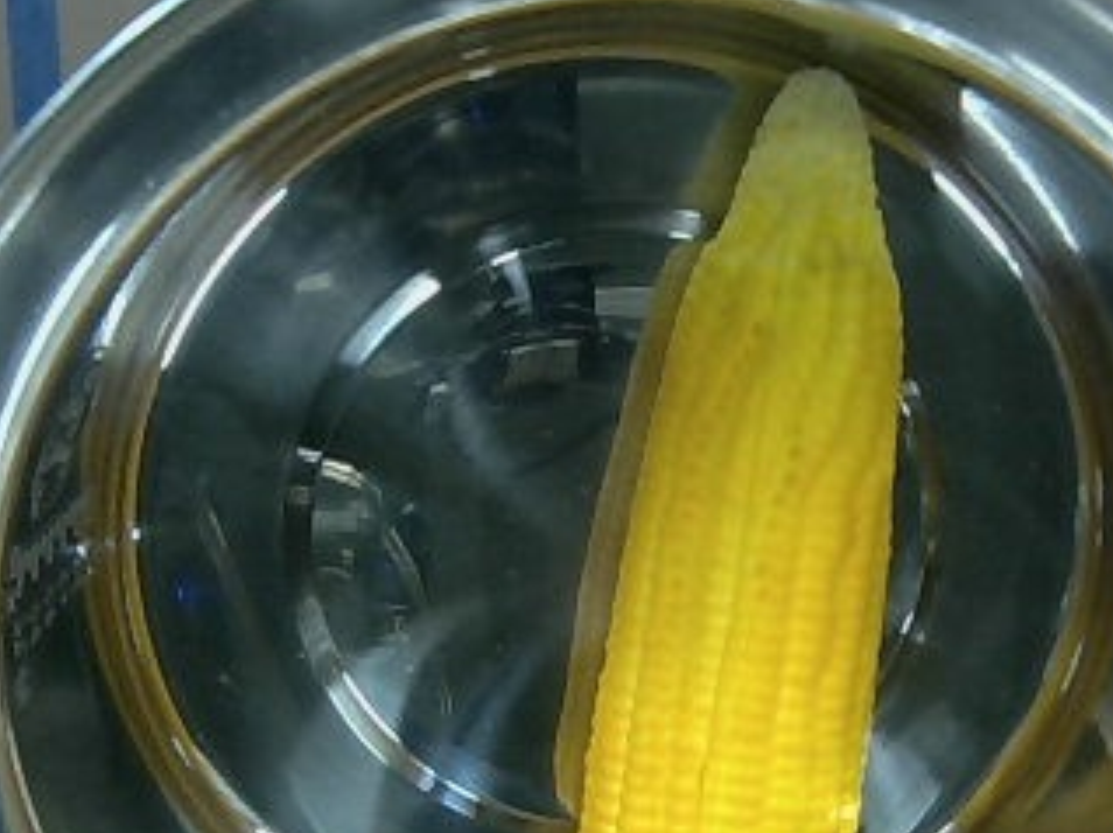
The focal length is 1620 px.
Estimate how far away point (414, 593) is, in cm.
33.5
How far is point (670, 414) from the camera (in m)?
0.283
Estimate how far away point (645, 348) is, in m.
0.312
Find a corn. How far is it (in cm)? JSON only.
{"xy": [729, 719], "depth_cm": 27.9}
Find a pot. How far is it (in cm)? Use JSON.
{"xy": [264, 351], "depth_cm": 30.7}
